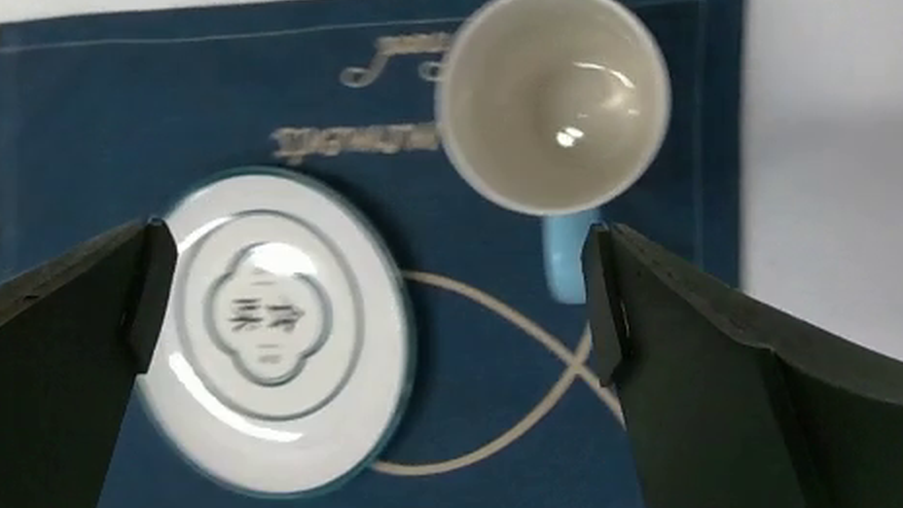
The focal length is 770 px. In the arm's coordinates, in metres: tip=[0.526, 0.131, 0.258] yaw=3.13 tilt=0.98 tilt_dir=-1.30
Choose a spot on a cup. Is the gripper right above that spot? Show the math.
Cup: pixel (553, 100)
Spot straight below the gripper: (534, 213)
Gap right in the image: about -0.012 m (measured parallel to the ground, though from here the point appears right of the landing spot)
Gap up in the image: about 0.050 m
Image right, in the arm's axes = (cos(yaw), sin(yaw)) = (cos(3.13), sin(3.13)) = (-1.000, 0.012)
Image up, in the arm's axes = (-sin(yaw), cos(yaw)) = (-0.012, -1.000)
Move = gap right * image right + gap up * image up = -0.012 * (-1.000, 0.012) + 0.050 * (-0.012, -1.000) = (0.011, -0.050) m
Goal = tip + move = (0.526, 0.131) + (0.011, -0.050) = (0.537, 0.081) m
Length of the move = sqrt(0.011^2 + (-0.050)^2) = 0.051 m
Lined up (within 0.02 m)? 0.051 >= 0.02, so no
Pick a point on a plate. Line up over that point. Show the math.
Plate: pixel (281, 353)
Spot straight below the gripper: (534, 213)
Gap right in the image: about -0.164 m
Gap up in the image: about -0.085 m
Image right, in the arm's axes = (cos(yaw), sin(yaw)) = (cos(3.13), sin(3.13)) = (-1.000, 0.012)
Image up, in the arm's axes = (-sin(yaw), cos(yaw)) = (-0.012, -1.000)
Move = gap right * image right + gap up * image up = -0.164 * (-1.000, 0.012) + (-0.085) * (-0.012, -1.000) = (0.165, 0.083) m
Goal = tip + move = (0.526, 0.131) + (0.165, 0.083) = (0.691, 0.214) m
Length of the move = sqrt(0.165^2 + 0.083^2) = 0.185 m
Lined up before moving (within 0.02 m)? 0.185 >= 0.02, so no
